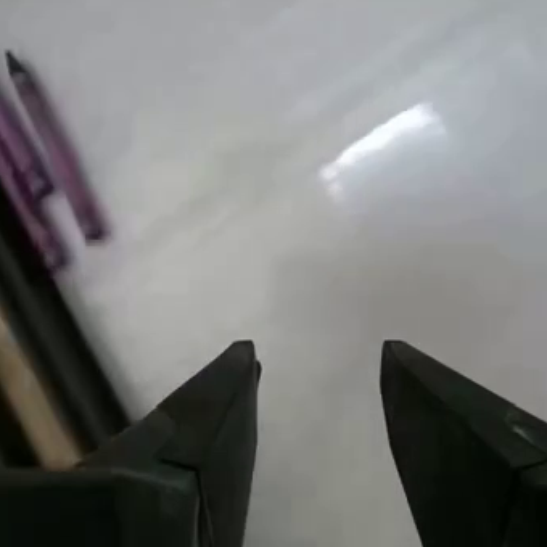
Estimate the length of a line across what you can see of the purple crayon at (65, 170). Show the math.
True size ≈ 8.2 cm
Edges: (20, 64), (95, 238)
Size in the image = √((95 − 20)² + (238 − 64)²) = 189 px
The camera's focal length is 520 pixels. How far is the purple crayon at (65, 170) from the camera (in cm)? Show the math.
Depth = focal length × true size ÷ size in the image = 520 × 8.2 ÷ 189 = 22.6 cm
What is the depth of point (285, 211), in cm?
20.4
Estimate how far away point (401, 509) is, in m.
0.203
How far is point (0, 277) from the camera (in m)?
0.224
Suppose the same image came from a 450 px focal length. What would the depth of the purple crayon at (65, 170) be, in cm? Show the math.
Depth = focal length × true size ÷ size in the image = 450 × 8.2 ÷ 189 = 19.5 cm
